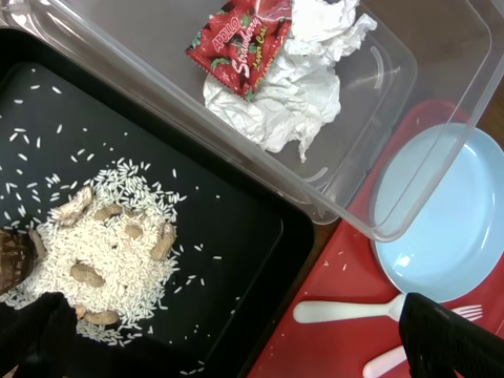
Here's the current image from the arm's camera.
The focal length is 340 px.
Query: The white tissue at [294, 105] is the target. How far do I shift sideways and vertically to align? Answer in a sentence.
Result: Move 4.7 centimeters to the right and 1.1 centimeters up to align with the white tissue at [294, 105].
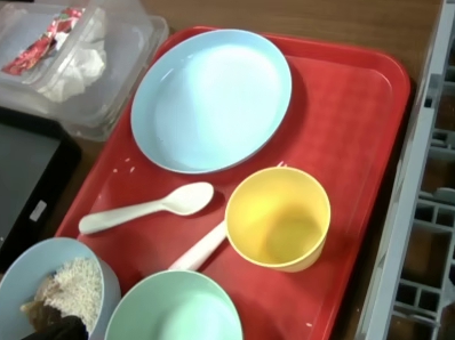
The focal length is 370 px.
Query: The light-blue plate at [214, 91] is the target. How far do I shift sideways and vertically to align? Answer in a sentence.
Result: Move 5.8 centimeters to the left and 0.8 centimeters up to align with the light-blue plate at [214, 91].
